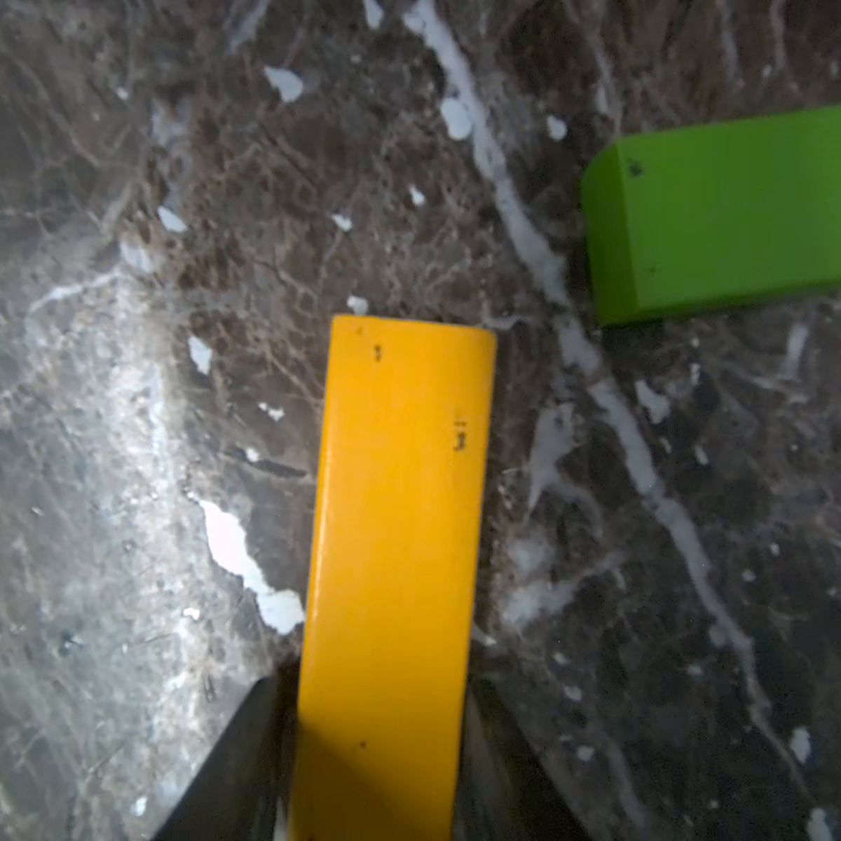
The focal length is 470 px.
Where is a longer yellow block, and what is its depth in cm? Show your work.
Pixel: (409, 372)
Endpoints: (311, 577), (473, 591)
Apparent size = sqrt((473 - 311)**2 + (591 - 577)**2) = 163 px
Physical size ~ 2.8 cm
Depth = focal length * physical size / apparent size = 470 * 2.8 / 163 = 8.1 cm
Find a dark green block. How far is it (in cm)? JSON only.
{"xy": [811, 200], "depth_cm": 8.5}
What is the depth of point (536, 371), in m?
0.10
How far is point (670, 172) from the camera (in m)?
0.08
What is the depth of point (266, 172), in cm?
9.7
